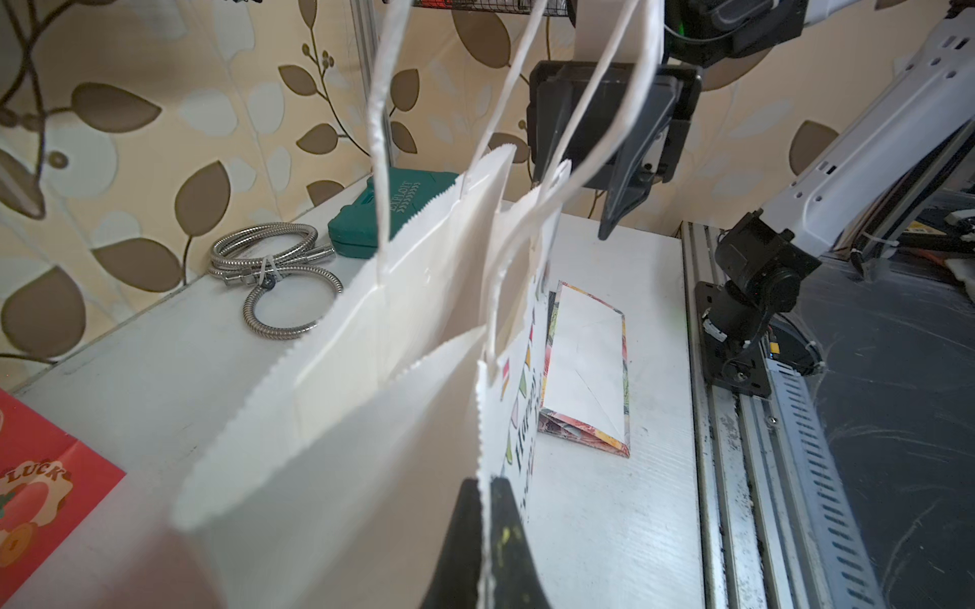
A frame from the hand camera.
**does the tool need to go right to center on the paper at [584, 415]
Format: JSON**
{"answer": true}

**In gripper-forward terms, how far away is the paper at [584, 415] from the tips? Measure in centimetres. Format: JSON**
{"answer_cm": 21.7}

